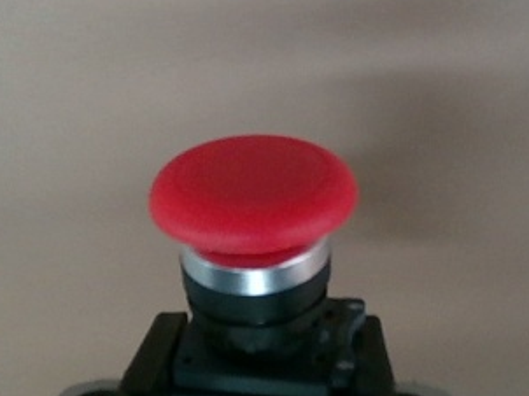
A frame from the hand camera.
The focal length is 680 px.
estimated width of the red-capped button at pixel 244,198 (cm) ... 3.8
